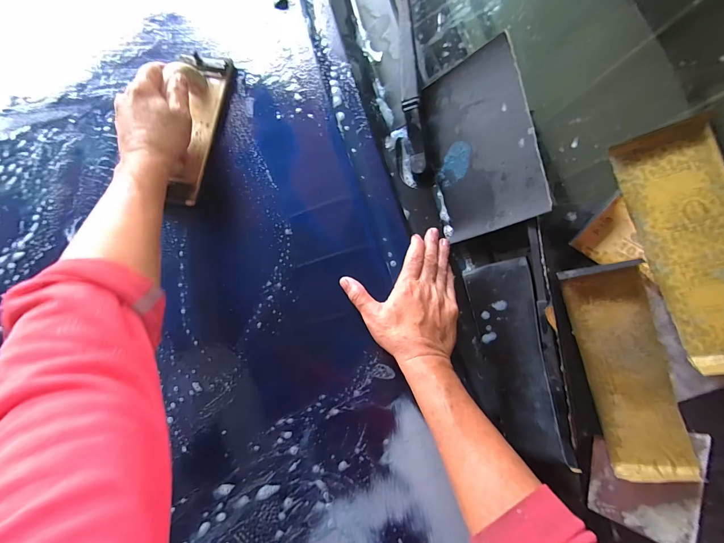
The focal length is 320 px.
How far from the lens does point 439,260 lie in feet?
1.421

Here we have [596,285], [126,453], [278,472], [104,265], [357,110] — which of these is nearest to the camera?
[126,453]

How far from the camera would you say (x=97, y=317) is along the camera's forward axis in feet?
0.784

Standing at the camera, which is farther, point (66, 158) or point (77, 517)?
point (66, 158)

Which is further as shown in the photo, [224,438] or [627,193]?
[224,438]

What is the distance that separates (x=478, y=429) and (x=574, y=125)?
1.234ft

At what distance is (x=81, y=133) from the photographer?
497 millimetres

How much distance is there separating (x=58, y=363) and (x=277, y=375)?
9.48 inches

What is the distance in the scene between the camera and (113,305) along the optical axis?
0.825 feet

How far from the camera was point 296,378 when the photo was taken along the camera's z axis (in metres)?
0.420

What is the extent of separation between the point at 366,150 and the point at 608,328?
1.235 ft

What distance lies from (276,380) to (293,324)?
0.076 meters

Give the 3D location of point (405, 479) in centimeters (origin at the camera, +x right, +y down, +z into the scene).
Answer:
(5.4, 25.8, 39.7)

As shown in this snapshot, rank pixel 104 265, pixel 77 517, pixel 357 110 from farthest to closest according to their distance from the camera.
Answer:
pixel 357 110
pixel 104 265
pixel 77 517

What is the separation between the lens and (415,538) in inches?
15.45

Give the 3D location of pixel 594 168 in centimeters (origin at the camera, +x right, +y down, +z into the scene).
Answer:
(28.1, -12.4, 38.6)

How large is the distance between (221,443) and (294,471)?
0.335ft

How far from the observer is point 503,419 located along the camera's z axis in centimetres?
42.3

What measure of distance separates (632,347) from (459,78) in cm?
40.1

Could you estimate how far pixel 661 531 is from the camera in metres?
0.375

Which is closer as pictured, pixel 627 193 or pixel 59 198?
pixel 627 193

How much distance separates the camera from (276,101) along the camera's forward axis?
0.483 metres

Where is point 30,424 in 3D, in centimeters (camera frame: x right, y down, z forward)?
(-19.1, 8.8, 18.4)
